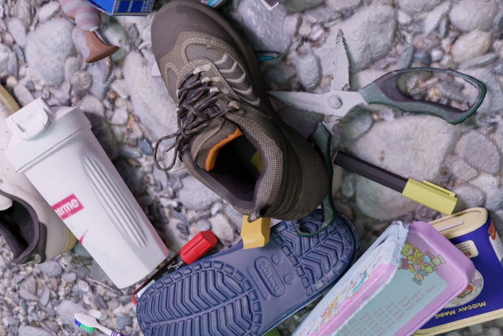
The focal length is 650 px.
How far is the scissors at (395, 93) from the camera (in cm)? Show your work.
Opposite edges: (269, 92), (453, 208)
True size parallel to the image plane ≈ 20.4 cm
Size in pixels = √((453 - 269)² + (208 - 92)²) = 218 px
Depth = focal length · true size / size in pixels = 650 · 20.4 / 218 = 60.8 cm
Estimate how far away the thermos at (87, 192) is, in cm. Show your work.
Opposite edges: (24, 106), (141, 280)
True size parallel to the image plane ≈ 23.2 cm
Size in pixels = √((141 - 24)² + (280 - 106)²) = 210 px
Depth = focal length · true size / size in pixels = 650 · 23.2 / 210 = 71.8 cm
